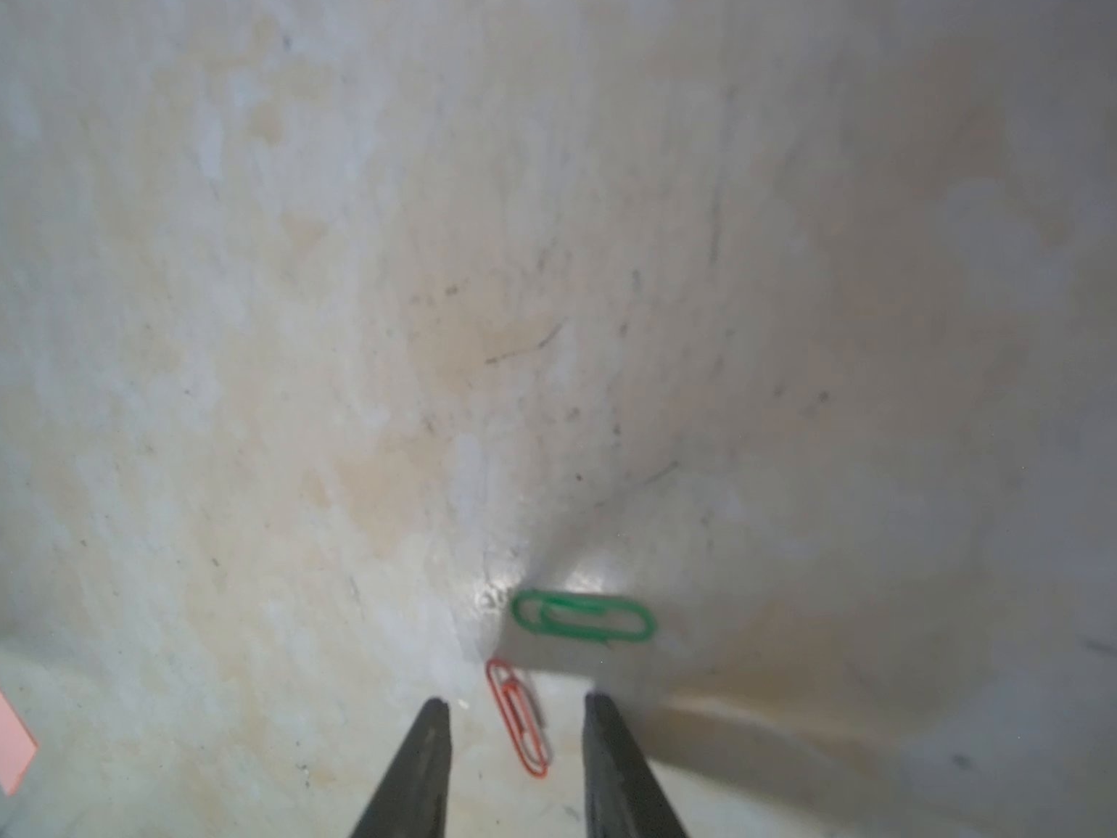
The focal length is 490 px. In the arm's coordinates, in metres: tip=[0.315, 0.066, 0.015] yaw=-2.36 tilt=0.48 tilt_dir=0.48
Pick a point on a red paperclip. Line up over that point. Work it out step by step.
Red paperclip: at (518, 717)
Where the gripper would land: (533, 692)
Offset right in the image ≈ -0.004 m
Offset up in the image ≈ -0.008 m
Image right, in the arm's axes = (cos(yaw), sin(yaw)) = (cos(-2.36), sin(-2.36)) = (-0.710, -0.704)
Image up, in the arm's axes = (-sin(yaw), cos(yaw)) = (0.704, -0.710)
Move = offset right * image right + offset up * image up = -0.004 * (-0.710, -0.704) + (-0.008) * (0.704, -0.710) = (-0.003, 0.008) m
New position = tip + move = (0.315, 0.066) + (-0.003, 0.008) = (0.312, 0.074) m
Distance to move = sqrt((-0.003)^2 + 0.008^2) = 0.009 m
Lined up before moving (within 0.02 m)? 0.009 < 0.02, so yes
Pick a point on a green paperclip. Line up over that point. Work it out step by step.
Green paperclip: at (583, 614)
Where the gripper would land: (533, 692)
Offset right in the image ≈ 0.010 m
Offset up in the image ≈ 0.021 m
Image right, in the arm's axes = (cos(yaw), sin(yaw)) = (cos(-2.36), sin(-2.36)) = (-0.710, -0.704)
Image up, in the arm's axes = (-sin(yaw), cos(yaw)) = (0.704, -0.710)
Move = offset right * image right + offset up * image up = 0.010 * (-0.710, -0.704) + 0.021 * (0.704, -0.710) = (0.008, -0.022) m
New position = tip + move = (0.315, 0.066) + (0.008, -0.022) = (0.323, 0.044) m
Distance to move = sqrt(0.008^2 + (-0.022)^2) = 0.023 m
Lined up before moving (within 0.02 m)? 0.023 >= 0.02, so no
